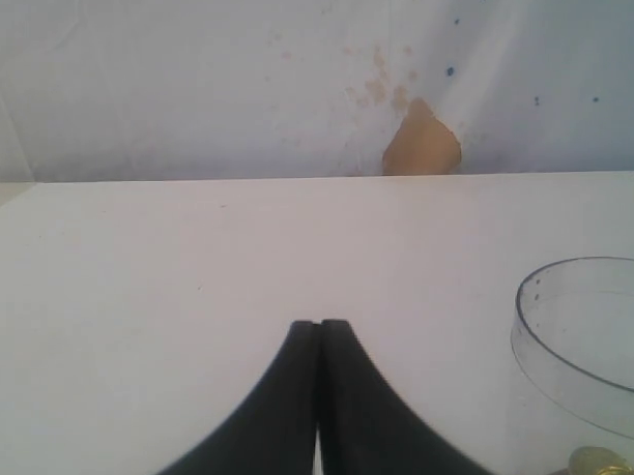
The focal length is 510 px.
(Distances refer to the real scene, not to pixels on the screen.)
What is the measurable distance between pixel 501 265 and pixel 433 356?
13.0cm

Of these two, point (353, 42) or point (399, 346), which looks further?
point (353, 42)

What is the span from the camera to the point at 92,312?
0.390m

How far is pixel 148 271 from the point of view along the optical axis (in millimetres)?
438

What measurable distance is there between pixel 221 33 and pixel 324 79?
4.87 inches

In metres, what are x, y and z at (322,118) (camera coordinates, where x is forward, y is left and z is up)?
(0.599, -0.007, 0.141)

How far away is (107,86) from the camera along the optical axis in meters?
0.590

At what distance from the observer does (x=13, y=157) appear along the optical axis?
0.648 meters

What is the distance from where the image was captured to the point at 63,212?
1.818ft

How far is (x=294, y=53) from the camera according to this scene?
55.7 cm

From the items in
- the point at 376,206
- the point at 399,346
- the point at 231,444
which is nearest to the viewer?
the point at 231,444

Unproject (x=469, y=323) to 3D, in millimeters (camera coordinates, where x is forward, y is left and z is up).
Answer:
(364, -107, -60)

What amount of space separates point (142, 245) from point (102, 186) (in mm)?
183

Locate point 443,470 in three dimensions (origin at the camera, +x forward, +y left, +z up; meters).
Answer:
(0.064, -0.015, -0.028)

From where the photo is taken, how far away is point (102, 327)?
1.227 feet

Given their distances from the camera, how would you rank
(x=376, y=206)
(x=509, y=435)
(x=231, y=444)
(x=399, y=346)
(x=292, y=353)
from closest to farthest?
1. (x=231, y=444)
2. (x=292, y=353)
3. (x=509, y=435)
4. (x=399, y=346)
5. (x=376, y=206)

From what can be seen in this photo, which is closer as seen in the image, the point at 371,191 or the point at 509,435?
the point at 509,435

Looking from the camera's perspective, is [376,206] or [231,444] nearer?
[231,444]

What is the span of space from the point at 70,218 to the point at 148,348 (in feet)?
0.839

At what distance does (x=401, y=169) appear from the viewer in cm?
63.1

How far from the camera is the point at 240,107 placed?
0.596 m

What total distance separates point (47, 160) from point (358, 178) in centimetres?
39.8

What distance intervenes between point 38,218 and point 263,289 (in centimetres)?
29.3
